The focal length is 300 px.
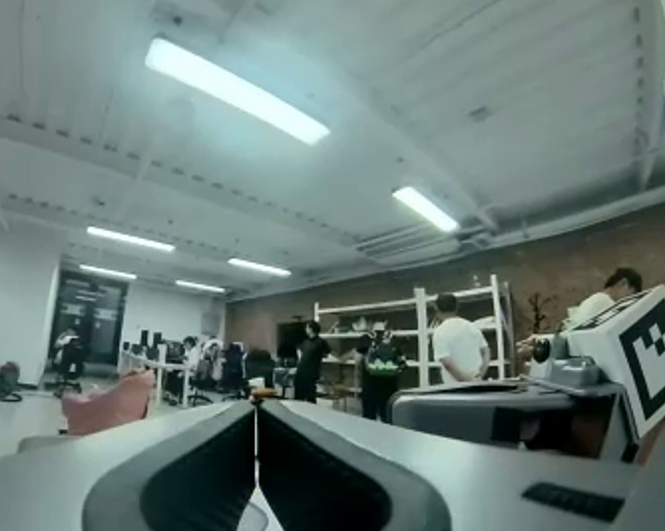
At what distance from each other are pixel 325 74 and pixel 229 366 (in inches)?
216.37

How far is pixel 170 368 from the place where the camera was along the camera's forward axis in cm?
487.5

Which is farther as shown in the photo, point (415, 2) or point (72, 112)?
point (72, 112)

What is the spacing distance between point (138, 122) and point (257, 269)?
363.8 centimetres

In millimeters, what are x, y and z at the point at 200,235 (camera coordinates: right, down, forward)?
(-2179, -495, 4659)

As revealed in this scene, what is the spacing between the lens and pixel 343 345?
17.236 ft

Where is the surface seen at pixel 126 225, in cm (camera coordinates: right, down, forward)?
(-325.4, -63.3, 405.6)

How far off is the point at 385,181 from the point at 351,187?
38.3cm

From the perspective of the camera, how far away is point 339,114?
2279mm

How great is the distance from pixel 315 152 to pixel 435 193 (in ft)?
5.52

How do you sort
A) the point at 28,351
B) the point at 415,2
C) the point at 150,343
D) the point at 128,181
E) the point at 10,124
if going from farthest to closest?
the point at 150,343
the point at 28,351
the point at 128,181
the point at 10,124
the point at 415,2

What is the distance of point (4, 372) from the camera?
2691 mm

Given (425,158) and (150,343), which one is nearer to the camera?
(425,158)

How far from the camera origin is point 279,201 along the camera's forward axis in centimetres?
369.8

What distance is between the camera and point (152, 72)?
1.62m

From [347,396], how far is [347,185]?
324.0cm

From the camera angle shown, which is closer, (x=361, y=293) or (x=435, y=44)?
(x=435, y=44)

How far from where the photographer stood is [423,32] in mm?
1602

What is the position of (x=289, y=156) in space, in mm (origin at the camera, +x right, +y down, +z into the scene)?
(-384, -1055, 2783)

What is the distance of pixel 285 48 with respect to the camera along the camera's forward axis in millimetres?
1448

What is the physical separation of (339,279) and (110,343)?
188.67 inches

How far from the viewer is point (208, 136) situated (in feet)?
7.81

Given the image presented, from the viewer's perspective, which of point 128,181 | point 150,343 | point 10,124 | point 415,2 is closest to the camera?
point 415,2
